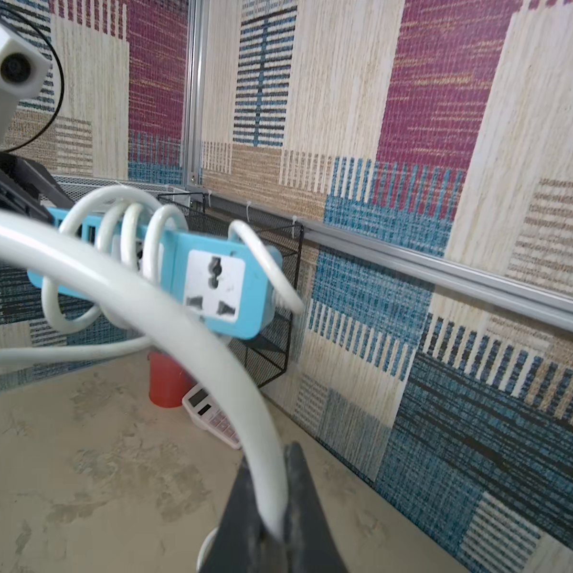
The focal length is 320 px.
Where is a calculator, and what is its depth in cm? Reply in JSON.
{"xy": [201, 407], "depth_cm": 64.4}
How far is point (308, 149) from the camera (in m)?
0.591
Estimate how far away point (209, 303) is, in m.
0.183
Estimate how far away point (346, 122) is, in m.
0.528
